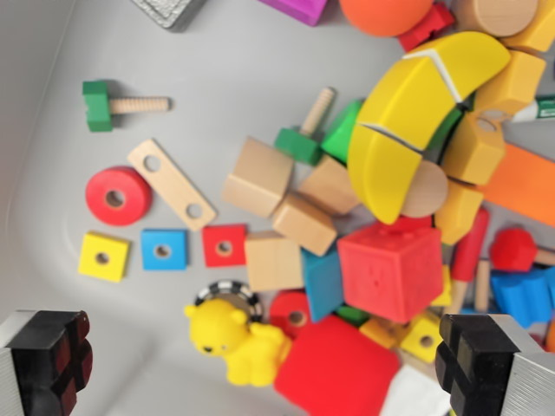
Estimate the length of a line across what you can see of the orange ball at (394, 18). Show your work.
Actual size ≈ 4.7 cm
Endpoints: (347, 18), (423, 18)
Size in the image = 423 − 347 = 76 px
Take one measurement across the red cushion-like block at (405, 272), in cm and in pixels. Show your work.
Actual size ≈ 7.5 cm
Endpoints: (343, 274), (441, 271)
Size in the image = √((441 − 343)² + (274 − 271)²) = 98 px
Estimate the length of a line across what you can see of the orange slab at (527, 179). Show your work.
Actual size ≈ 4.5 cm
Endpoints: (515, 211), (537, 156)
Size in the image = √((537 − 515)² + (211 − 156)²) = 59 px
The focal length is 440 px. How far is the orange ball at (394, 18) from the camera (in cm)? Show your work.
Distance = focal length × actual size / size in the image = 440 × 4.7 / 76 = 27.2 cm
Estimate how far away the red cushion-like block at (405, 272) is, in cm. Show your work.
Distance = focal length × actual size / size in the image = 440 × 7.5 / 98 = 33.7 cm
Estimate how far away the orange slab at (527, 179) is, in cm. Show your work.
Distance = focal length × actual size / size in the image = 440 × 4.5 / 59 = 33.6 cm
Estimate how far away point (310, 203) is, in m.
0.363
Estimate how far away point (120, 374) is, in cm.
36.6
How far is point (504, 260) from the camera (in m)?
0.357
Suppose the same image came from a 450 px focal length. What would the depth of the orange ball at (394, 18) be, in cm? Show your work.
Distance = focal length × actual size / size in the image = 450 × 4.7 / 76 = 27.8 cm
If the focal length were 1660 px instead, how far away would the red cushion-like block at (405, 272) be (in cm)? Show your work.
Distance = focal length × actual size / size in the image = 1660 × 7.5 / 98 = 127.0 cm
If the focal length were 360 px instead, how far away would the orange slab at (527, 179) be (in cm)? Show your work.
Distance = focal length × actual size / size in the image = 360 × 4.5 / 59 = 27.5 cm
